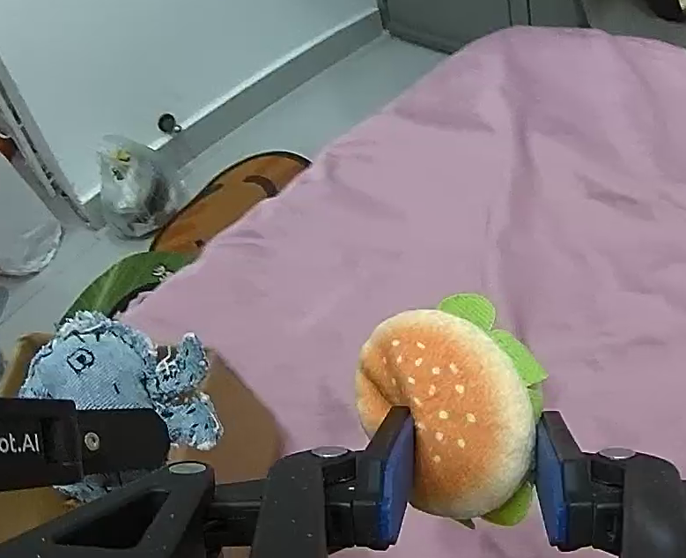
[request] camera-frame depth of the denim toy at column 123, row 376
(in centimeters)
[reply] Roughly 21.0 cm.
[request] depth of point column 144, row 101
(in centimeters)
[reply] Roughly 141.4 cm.
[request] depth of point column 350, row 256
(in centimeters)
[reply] Roughly 48.6 cm.
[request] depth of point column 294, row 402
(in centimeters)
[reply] Roughly 41.7 cm.
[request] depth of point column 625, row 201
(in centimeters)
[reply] Roughly 43.5 cm.
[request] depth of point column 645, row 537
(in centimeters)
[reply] Roughly 6.8 cm.
